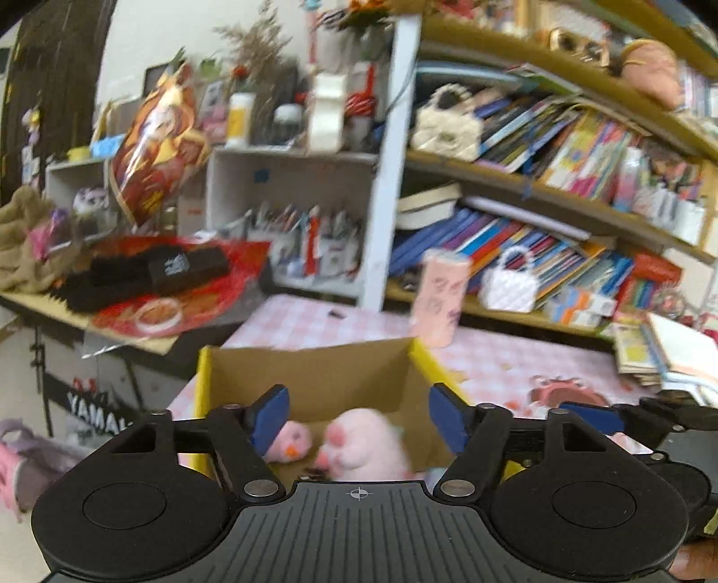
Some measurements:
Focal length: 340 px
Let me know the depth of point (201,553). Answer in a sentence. Along the camera's viewing axis, point (201,553) is 39 mm out.
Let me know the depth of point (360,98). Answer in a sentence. Along the camera's viewing axis, point (360,98) is 619 mm out.
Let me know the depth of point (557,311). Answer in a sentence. Along the camera's viewing axis, point (557,311) is 670 mm out.
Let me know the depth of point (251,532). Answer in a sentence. Along the camera's viewing axis, point (251,532) is 46 mm out.
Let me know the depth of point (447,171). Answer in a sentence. Along the camera's viewing axis, point (447,171) is 670 mm out.
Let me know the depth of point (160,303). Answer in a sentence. Along the camera's viewing axis, point (160,303) is 513 mm out.
